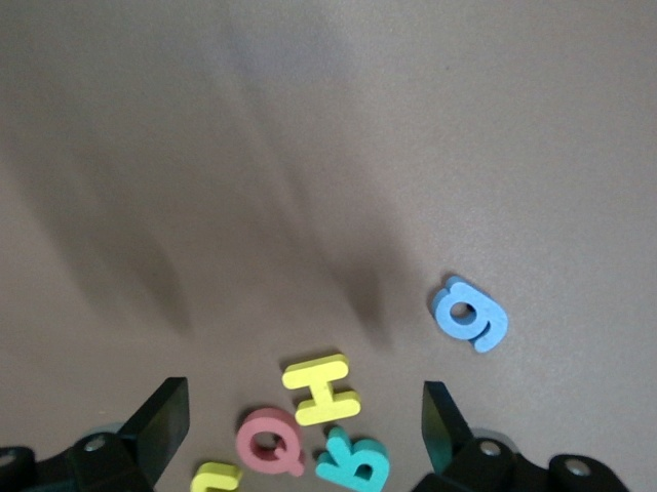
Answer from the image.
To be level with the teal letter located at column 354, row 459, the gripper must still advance 2.5 cm.
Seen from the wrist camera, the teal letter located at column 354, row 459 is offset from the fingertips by 2.1 cm right.
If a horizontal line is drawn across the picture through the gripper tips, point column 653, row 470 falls below it.
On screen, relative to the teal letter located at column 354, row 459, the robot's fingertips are higher.
